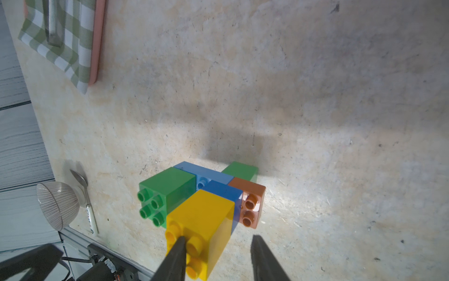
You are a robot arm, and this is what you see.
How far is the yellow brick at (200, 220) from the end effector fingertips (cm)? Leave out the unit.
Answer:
1.9
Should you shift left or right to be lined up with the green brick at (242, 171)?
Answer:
right
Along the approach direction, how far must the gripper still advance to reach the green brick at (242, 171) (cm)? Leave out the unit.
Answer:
8.2
